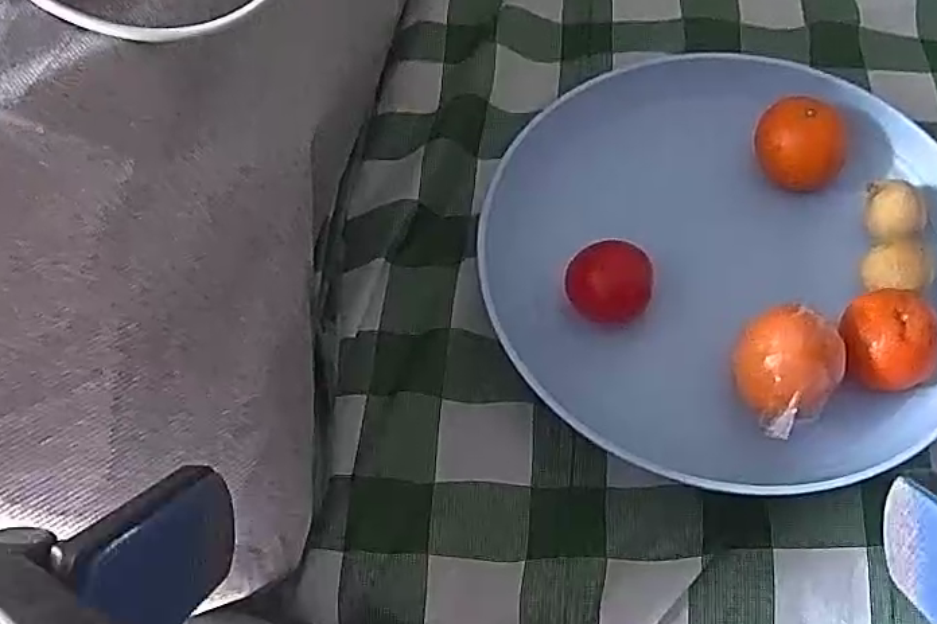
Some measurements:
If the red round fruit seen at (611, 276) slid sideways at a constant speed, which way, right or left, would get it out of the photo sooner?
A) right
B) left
A
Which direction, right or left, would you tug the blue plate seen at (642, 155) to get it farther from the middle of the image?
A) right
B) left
A
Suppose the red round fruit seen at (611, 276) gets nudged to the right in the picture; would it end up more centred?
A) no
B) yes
A
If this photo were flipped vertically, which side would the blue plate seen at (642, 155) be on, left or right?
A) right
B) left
A
